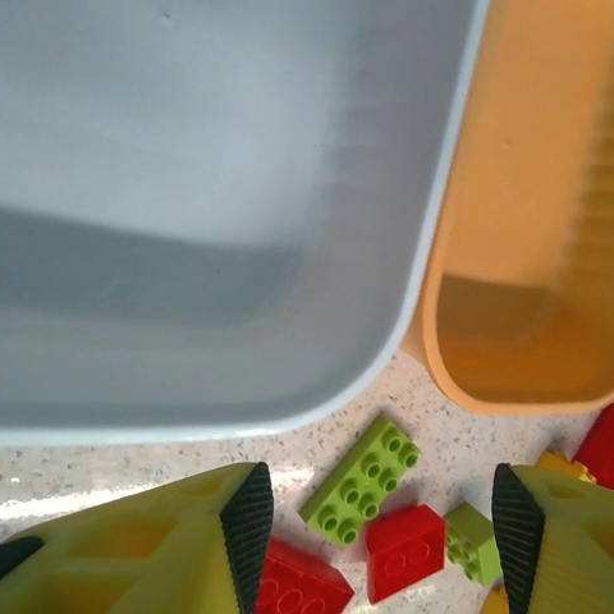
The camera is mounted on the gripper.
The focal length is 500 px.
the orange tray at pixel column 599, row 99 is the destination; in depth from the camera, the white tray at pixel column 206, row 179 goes farther
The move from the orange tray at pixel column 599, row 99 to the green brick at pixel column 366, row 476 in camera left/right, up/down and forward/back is 134 millimetres to the left, 204 millimetres down and 42 millimetres back.
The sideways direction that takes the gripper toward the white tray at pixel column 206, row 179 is left.
